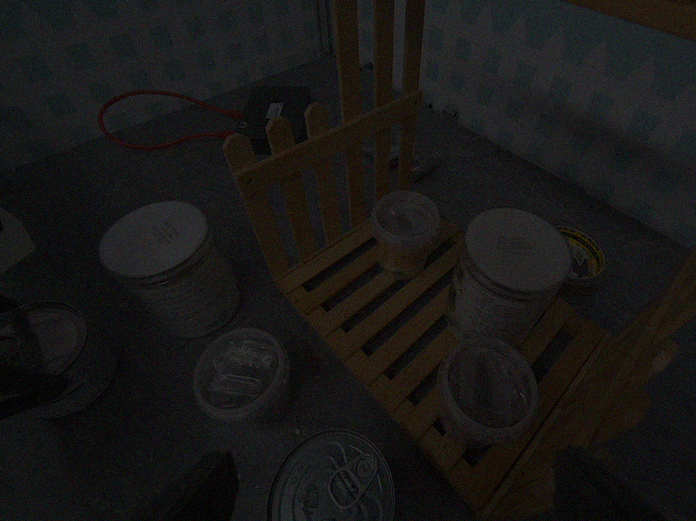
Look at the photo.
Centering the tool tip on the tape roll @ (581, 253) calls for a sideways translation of 23 cm to the right.
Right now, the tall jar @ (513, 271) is 20 cm from the gripper tips.
